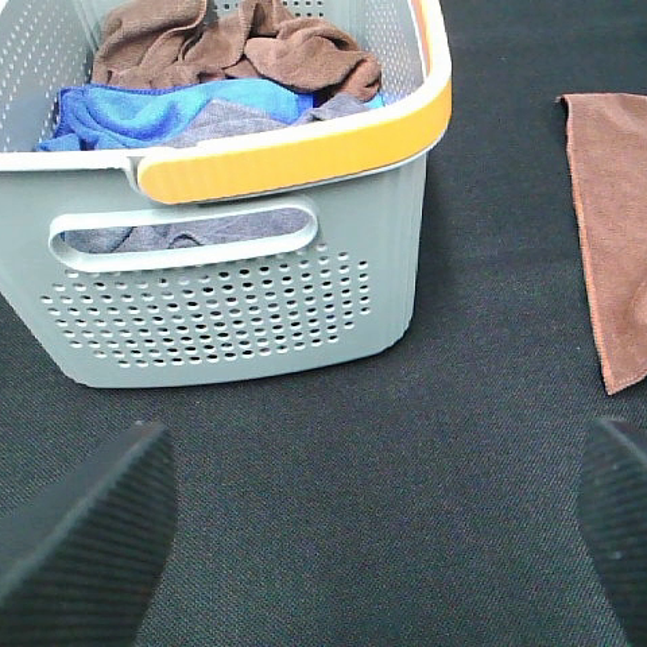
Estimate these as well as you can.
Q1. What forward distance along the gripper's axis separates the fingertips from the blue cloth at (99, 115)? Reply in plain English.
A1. 389 millimetres ahead.

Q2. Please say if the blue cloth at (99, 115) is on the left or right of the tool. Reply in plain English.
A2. Should be left.

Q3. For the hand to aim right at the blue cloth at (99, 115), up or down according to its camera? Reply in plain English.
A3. The gripper should go up.

